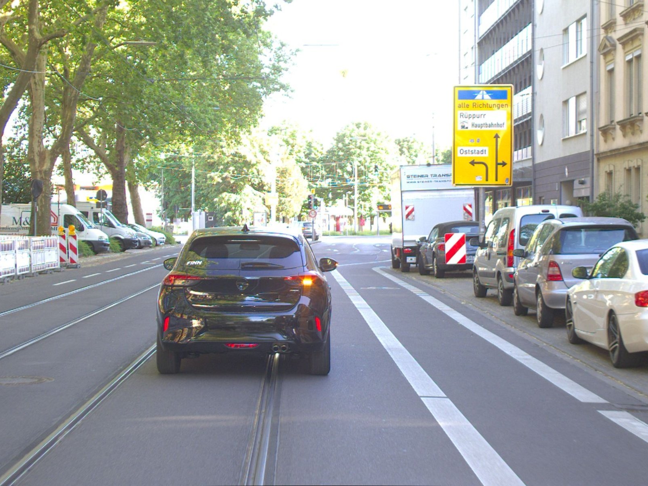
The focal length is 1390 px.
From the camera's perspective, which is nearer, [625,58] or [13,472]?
[13,472]

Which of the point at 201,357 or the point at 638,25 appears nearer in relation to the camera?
the point at 201,357

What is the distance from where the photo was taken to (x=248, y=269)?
12.8 m

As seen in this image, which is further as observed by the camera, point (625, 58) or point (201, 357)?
point (625, 58)

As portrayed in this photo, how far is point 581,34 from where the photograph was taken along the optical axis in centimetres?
5330

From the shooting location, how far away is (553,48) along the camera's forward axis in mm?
58729

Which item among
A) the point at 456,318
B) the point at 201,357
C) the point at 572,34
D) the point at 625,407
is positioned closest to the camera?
the point at 625,407

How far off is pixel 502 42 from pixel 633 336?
65.7 metres

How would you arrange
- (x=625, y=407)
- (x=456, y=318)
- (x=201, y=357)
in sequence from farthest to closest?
(x=456, y=318), (x=201, y=357), (x=625, y=407)

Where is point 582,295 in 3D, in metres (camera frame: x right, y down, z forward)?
(3.26, 0.65, 17.54)

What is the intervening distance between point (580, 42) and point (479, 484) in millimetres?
47029

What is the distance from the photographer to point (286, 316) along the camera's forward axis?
1269cm

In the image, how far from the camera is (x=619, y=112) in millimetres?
46456

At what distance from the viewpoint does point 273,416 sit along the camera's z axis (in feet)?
35.4

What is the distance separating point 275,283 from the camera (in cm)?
1270

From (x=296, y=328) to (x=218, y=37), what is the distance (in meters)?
48.9

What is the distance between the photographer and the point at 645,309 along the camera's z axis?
14.4m

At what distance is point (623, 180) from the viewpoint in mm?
46322

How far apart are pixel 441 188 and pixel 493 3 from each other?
40.3m

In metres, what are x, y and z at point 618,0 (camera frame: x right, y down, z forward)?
(9.87, -8.09, 46.54)

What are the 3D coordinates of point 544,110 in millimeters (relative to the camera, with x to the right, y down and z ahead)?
(9491, -5654, 59756)

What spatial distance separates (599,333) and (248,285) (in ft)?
17.9

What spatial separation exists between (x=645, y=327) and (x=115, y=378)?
5468mm
